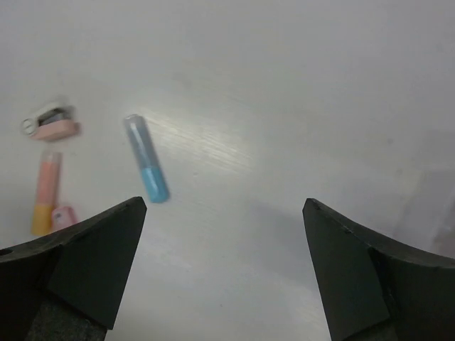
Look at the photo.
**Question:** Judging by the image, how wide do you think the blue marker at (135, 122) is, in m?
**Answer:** 0.024 m.

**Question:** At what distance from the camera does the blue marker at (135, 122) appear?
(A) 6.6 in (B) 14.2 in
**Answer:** B

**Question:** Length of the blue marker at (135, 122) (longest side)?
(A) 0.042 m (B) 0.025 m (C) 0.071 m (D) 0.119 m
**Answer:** D

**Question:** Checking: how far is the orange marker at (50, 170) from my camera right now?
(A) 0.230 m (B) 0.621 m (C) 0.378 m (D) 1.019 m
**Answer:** C

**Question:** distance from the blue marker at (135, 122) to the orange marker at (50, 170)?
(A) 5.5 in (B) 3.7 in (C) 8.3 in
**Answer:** A

